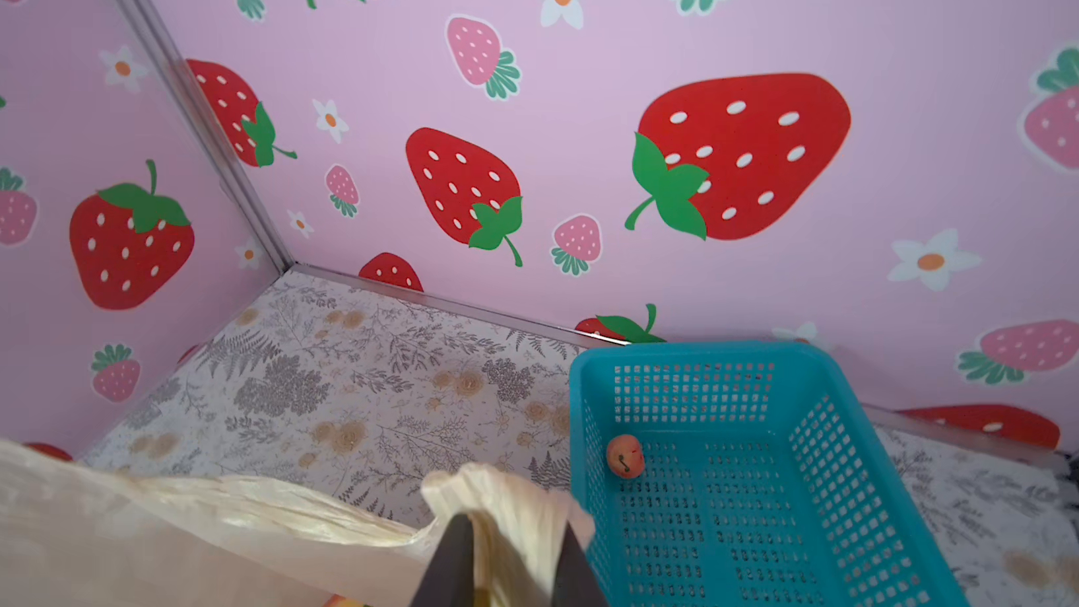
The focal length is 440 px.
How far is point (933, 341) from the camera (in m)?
0.453
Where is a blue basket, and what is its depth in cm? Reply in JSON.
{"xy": [776, 579], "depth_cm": 40.5}
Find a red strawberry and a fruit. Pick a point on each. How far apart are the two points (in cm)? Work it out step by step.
Red strawberry: at (759, 130), depth: about 41.3 cm
Fruit: at (459, 174), depth: about 60.9 cm
Offset across the image: about 30.1 cm
Depth offset = 60.9 - 41.3 = 19.6 cm
Total distance = sqrt(offset across the image^2 + depth offset^2) = sqrt(30.1^2 + 19.6^2) = 35.9 cm
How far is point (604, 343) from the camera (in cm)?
65.3
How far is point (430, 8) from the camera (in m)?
0.482
